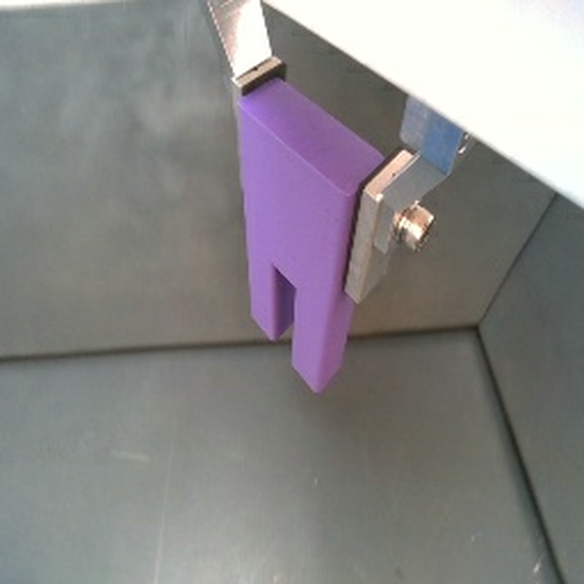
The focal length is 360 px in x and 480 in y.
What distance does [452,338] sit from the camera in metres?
0.304

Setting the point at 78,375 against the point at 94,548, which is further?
the point at 78,375

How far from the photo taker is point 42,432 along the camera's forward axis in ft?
0.906

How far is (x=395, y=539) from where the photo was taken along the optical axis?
0.760 ft

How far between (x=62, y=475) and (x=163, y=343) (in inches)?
3.97

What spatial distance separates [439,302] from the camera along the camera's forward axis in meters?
0.295

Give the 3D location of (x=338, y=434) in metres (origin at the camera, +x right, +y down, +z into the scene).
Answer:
(0.040, 0.079, 0.268)

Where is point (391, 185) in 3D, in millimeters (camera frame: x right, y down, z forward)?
(31, -24, 105)

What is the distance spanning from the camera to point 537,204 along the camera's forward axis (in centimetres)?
28.3

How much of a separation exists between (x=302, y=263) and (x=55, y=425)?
0.248m

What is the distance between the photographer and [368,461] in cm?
25.7

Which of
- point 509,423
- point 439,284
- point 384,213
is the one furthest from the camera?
point 439,284

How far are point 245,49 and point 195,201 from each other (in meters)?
0.164

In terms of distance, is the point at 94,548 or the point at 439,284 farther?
the point at 439,284

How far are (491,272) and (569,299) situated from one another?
0.174ft

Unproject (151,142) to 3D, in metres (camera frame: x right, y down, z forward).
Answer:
(-0.105, -0.090, 0.279)

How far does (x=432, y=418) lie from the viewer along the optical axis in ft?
0.887

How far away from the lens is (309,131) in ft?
0.404

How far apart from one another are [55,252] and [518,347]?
37.2 centimetres

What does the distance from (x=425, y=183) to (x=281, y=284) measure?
0.088m

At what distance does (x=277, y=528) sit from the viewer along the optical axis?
238 mm

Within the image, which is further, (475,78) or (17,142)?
(17,142)

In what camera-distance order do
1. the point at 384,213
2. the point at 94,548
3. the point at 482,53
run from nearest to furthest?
the point at 482,53, the point at 384,213, the point at 94,548
